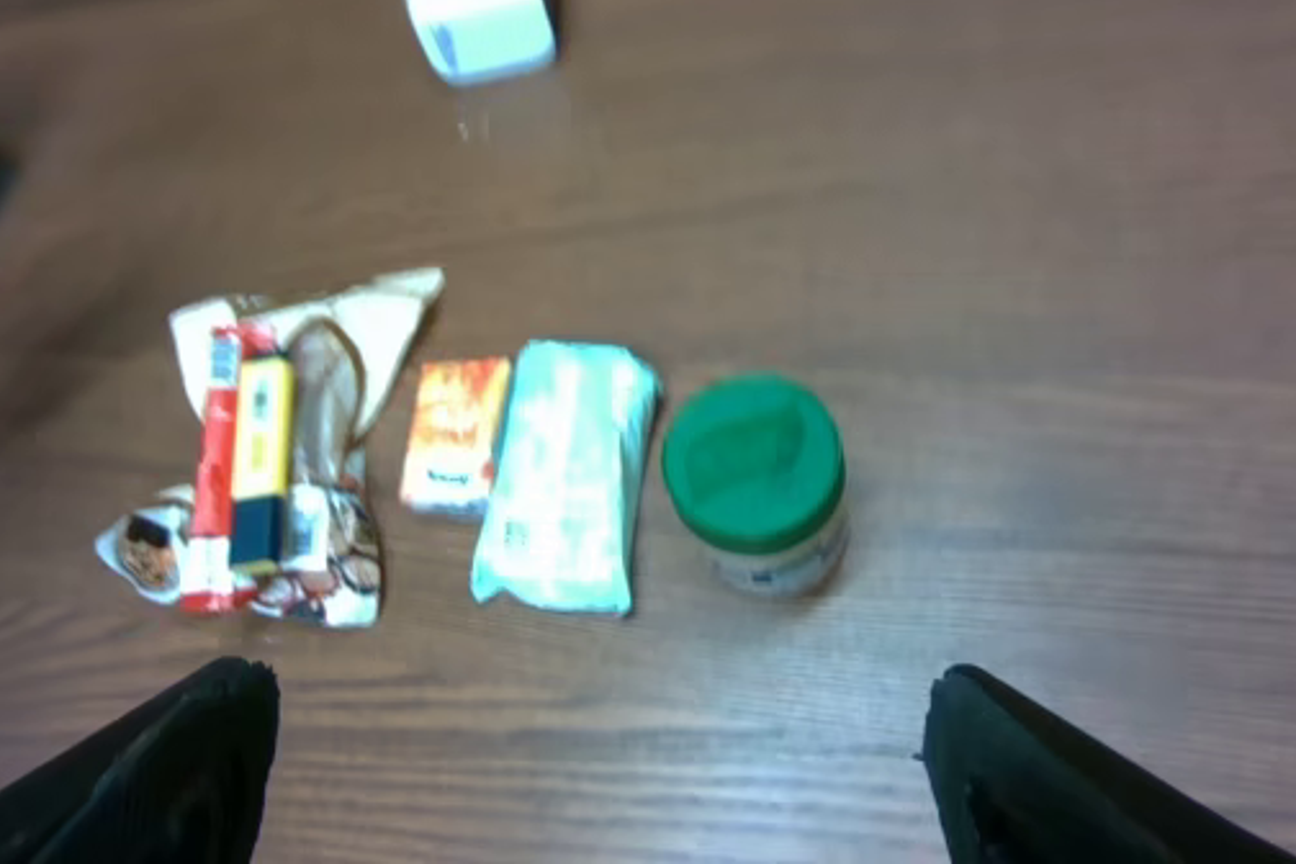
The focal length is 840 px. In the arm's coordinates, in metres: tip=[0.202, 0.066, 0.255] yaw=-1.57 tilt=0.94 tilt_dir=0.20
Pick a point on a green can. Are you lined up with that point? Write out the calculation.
Green can: pixel (752, 443)
Going straight down, the gripper lands at: (780, 796)
Gap right in the picture: about 0.005 m, ignoring height (the point only appears left of the landing spot because of the viewpoint)
Gap up in the picture: about 0.114 m
Picture right, in the arm's axes = (cos(yaw), sin(yaw)) = (cos(-1.57), sin(-1.57)) = (0.001, -1.000)
Picture up, in the arm's axes = (-sin(yaw), cos(yaw)) = (1.000, 0.001)
Move = gap right * picture right + gap up * picture up = 0.005 * (0.001, -1.000) + 0.114 * (1.000, 0.001) = (0.114, -0.005) m
New position = tip + move = (0.202, 0.066) + (0.114, -0.005) = (0.316, 0.061) m
Distance to move = sqrt(0.114^2 + (-0.005)^2) = 0.114 m
Lined up (within 0.02 m)? 0.114 >= 0.02, so no
